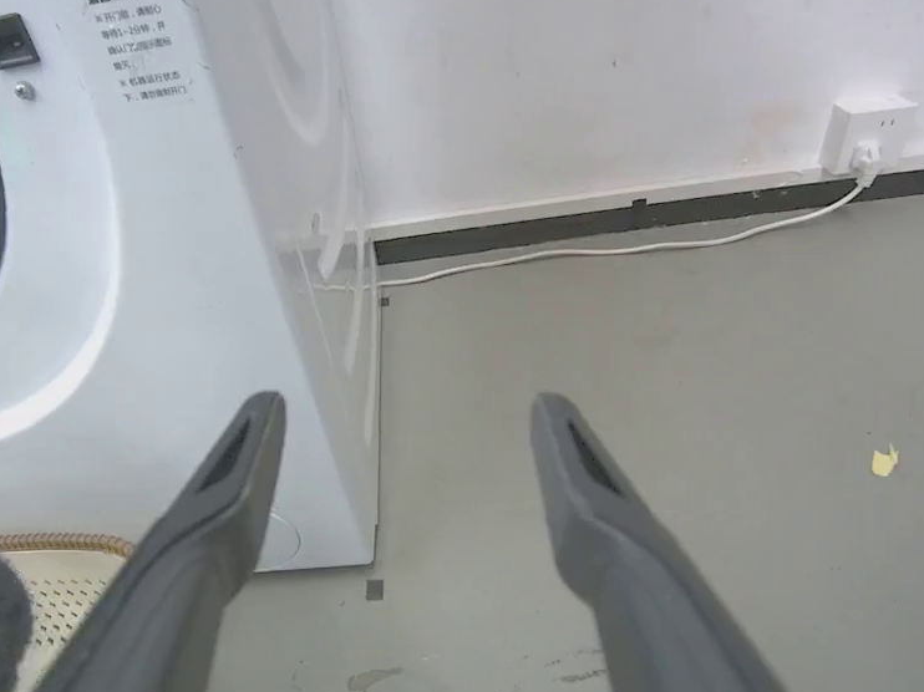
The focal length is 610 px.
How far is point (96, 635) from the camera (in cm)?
6.6
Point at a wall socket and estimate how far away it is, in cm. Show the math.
Pixel: (868, 117)
Endpoints: (827, 135), (910, 135)
Size in the image = 910 − 827 = 83 px
True size ≈ 10.9 cm
Depth = focal length × true size / size in the image = 610 × 10.9 / 83 = 80.1 cm
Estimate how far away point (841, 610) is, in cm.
49.3
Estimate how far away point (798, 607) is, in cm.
50.1
